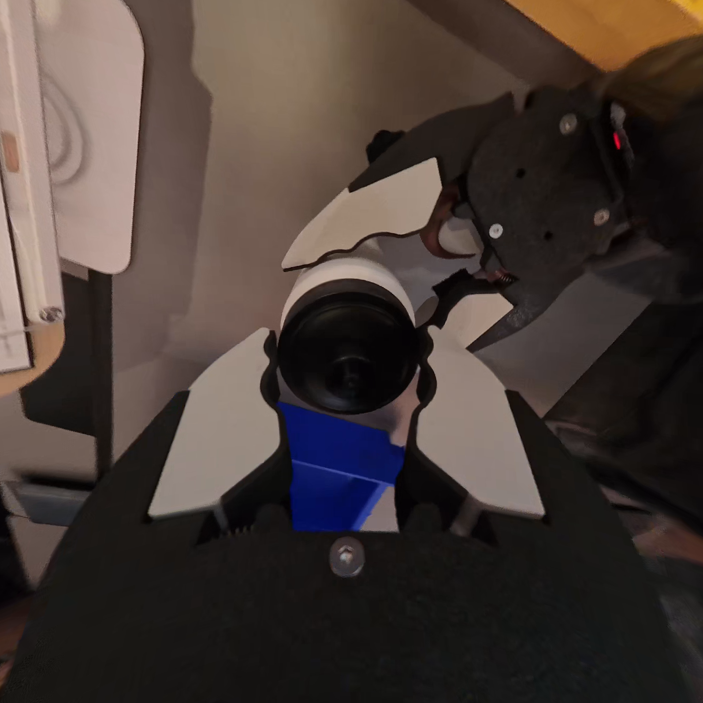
The depth of the spot at pixel (213, 119) is 25.9 centimetres.
Measured in 3D, the distance from the spot at pixel (136, 300) to the spot at pixel (213, 119) is 21.0 centimetres.
From the lens, the spot at pixel (596, 407) is about 42.2 centimetres away.
The estimated depth of the spot at pixel (136, 300) from the camera is 34.1 centimetres.
The photo places the spot at pixel (549, 34) at a depth of 23.1 centimetres.
Of the spot at pixel (371, 452) and the spot at pixel (232, 212), the camera is farther from the spot at pixel (371, 452).
